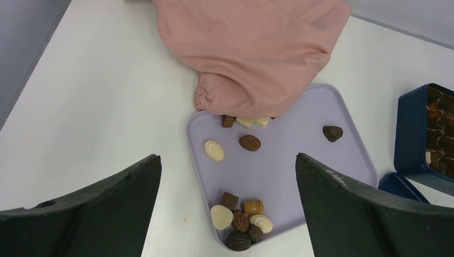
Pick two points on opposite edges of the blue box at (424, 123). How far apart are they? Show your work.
Physical span ≈ 18.7 cm
Endpoints: (424, 85), (424, 184)
Span in the image = 184 - 85 = 99 px
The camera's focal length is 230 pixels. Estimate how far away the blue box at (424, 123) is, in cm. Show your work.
Depth = focal length * physical span / span in the image = 230 * 18.7 / 99 = 43.4 cm
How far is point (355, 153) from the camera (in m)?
0.425
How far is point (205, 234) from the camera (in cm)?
33.6
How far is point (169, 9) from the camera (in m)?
0.362
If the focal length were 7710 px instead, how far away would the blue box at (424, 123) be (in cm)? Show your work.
Depth = focal length * physical span / span in the image = 7710 * 18.7 / 99 = 1456.3 cm
